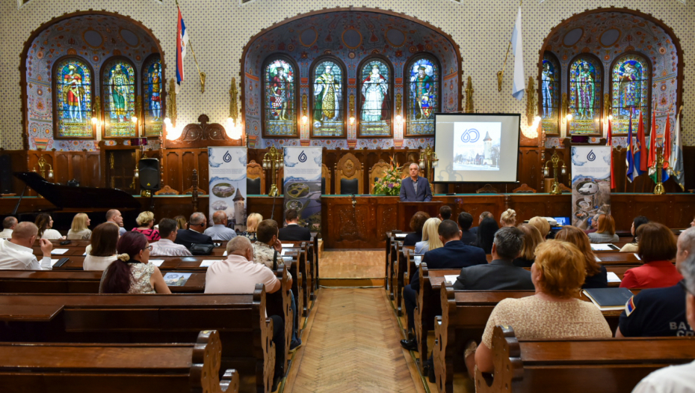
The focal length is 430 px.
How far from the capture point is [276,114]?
12.9 m

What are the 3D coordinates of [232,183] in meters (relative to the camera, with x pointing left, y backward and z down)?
(2.12, -8.03, -0.24)

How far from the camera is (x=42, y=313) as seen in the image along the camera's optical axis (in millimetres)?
2139

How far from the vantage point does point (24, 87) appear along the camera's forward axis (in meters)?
11.5

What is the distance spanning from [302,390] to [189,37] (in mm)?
10459

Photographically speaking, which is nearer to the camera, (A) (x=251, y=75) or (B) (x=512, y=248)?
(B) (x=512, y=248)

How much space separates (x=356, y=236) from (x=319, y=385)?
511 centimetres

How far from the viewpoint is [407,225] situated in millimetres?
7070

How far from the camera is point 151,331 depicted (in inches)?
91.8

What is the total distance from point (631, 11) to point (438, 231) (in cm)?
1076

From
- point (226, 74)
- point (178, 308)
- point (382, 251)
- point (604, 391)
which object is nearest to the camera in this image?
point (604, 391)

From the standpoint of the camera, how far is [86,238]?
555 cm

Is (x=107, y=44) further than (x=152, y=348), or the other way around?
(x=107, y=44)

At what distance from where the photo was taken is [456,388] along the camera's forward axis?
2908 mm

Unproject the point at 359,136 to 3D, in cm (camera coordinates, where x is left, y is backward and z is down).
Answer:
(-34, -1288, -177)

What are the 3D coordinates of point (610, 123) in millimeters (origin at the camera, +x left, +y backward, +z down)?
(-7402, -12188, -2037)

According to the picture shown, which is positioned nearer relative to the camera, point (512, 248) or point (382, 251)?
point (512, 248)

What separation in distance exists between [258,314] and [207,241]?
8.27ft

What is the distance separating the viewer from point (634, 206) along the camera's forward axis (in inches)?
346

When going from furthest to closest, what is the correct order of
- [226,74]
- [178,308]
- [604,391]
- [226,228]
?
[226,74]
[226,228]
[178,308]
[604,391]

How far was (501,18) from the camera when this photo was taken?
11.0m

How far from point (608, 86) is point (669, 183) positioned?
3341 mm

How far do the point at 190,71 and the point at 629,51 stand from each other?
40.0ft
